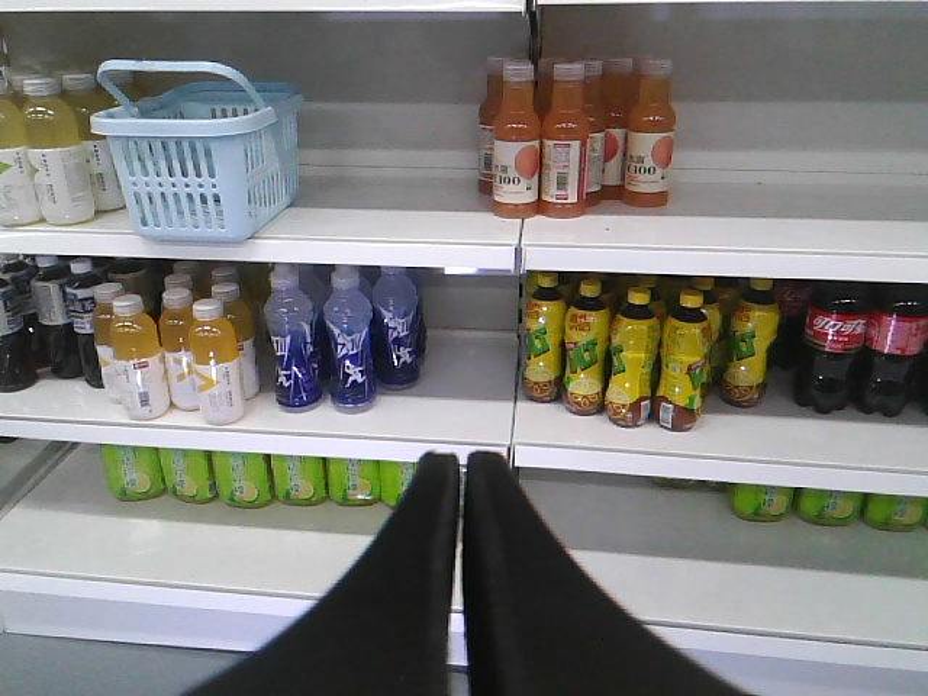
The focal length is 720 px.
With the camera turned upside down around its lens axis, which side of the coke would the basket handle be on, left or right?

right

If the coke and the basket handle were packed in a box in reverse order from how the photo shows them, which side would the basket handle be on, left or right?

right

